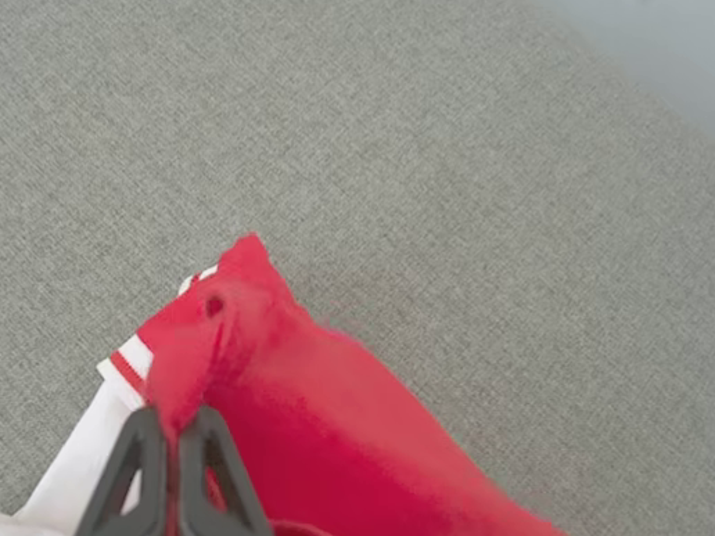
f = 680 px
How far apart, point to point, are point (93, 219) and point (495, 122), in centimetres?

16

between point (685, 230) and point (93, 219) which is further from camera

point (685, 230)

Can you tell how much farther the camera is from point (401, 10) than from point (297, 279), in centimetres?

7

